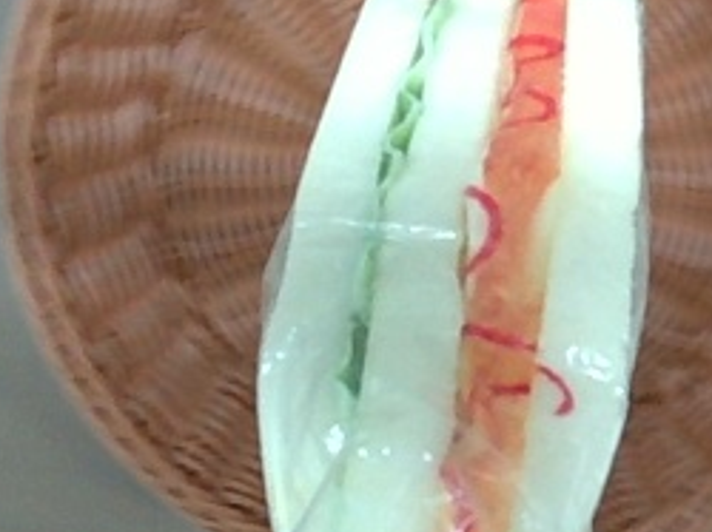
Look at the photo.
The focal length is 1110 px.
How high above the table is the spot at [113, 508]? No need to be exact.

It's 0 mm up.

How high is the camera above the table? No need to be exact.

The camera is at 405 mm.

